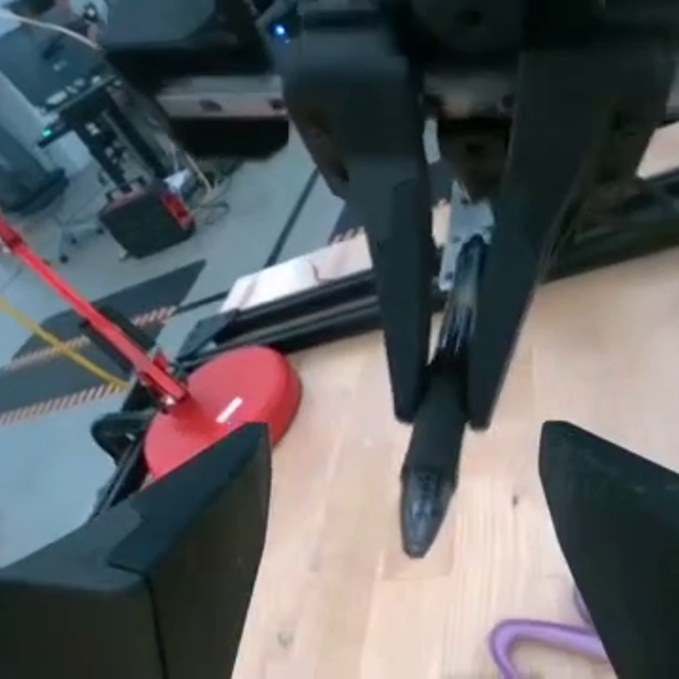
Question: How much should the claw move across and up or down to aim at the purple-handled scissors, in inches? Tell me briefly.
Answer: You'd go 3.4 inches right and 6.2 inches down.

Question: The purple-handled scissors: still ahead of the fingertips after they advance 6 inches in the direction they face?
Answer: nope

